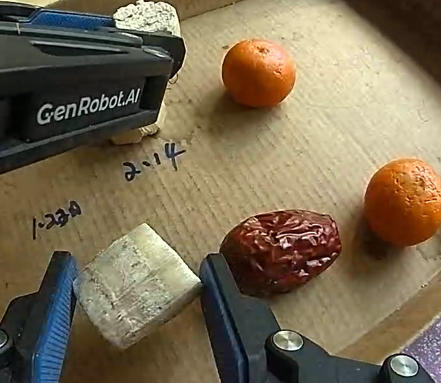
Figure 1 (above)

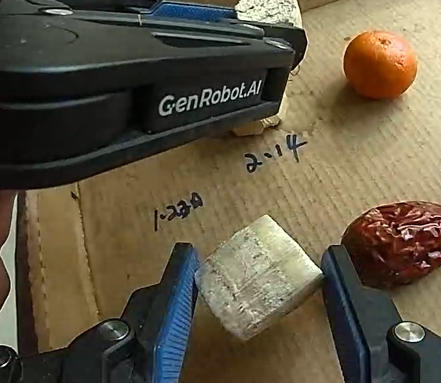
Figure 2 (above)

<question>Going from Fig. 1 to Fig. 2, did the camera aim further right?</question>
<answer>no</answer>
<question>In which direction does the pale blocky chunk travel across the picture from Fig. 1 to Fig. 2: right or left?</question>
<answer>right</answer>
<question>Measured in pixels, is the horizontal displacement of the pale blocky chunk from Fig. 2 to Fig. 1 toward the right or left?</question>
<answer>left</answer>
